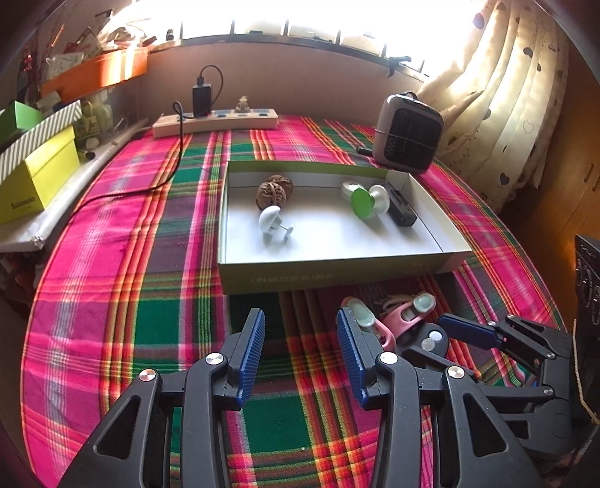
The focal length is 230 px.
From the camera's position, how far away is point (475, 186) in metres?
0.683

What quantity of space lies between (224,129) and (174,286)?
349 millimetres

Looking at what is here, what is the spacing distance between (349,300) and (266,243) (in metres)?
0.090

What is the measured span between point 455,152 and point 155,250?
90.7 cm

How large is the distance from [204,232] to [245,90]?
0.493m

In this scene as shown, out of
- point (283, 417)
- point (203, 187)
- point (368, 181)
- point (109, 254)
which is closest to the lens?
point (283, 417)

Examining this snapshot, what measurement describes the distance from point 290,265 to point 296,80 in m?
0.566

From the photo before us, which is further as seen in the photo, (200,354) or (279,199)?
(279,199)

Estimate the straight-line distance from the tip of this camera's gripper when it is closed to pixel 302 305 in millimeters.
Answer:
39

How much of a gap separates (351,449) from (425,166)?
0.412 meters

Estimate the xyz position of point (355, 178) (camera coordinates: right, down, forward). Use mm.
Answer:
(69, -96, 273)

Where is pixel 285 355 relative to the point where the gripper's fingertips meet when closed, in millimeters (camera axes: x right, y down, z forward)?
(-9, 31, 11)

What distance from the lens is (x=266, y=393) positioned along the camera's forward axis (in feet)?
0.404

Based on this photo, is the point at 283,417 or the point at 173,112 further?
the point at 173,112

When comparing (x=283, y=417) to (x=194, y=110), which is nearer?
(x=283, y=417)

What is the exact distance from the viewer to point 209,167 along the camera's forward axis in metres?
0.277

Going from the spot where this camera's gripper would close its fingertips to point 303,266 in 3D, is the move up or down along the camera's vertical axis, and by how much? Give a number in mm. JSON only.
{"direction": "up", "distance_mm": 27}

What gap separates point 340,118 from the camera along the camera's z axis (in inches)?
22.31

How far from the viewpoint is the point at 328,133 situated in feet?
1.439

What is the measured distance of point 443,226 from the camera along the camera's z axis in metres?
0.231

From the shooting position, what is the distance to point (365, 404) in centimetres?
6.5

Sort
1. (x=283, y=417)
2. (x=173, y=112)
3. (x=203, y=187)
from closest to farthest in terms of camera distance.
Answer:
(x=283, y=417), (x=203, y=187), (x=173, y=112)

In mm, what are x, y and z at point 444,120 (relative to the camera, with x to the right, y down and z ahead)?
(402, -372, 466)

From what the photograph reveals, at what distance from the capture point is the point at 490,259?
0.251 m

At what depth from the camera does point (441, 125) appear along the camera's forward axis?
0.287 meters

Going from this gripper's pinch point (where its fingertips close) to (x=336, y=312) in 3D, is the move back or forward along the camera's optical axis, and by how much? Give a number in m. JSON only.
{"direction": "forward", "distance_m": 0.039}

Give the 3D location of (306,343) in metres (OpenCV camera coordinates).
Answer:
(0.005, 0.060, 0.150)
